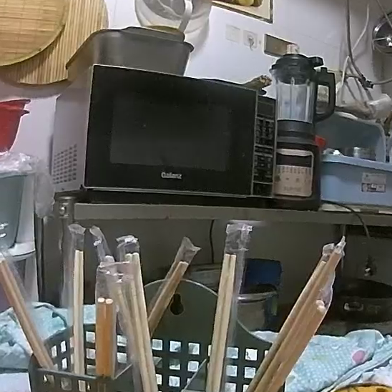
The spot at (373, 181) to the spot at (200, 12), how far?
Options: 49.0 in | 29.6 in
29.6 in
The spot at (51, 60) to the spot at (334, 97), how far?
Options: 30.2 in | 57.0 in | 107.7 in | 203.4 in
30.2 in
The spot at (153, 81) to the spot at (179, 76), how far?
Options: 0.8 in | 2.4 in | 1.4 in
2.4 in
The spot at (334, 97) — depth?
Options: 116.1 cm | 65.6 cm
116.1 cm
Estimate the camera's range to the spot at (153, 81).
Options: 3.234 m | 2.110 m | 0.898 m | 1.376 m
0.898 m
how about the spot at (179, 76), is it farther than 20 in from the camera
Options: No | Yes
Yes
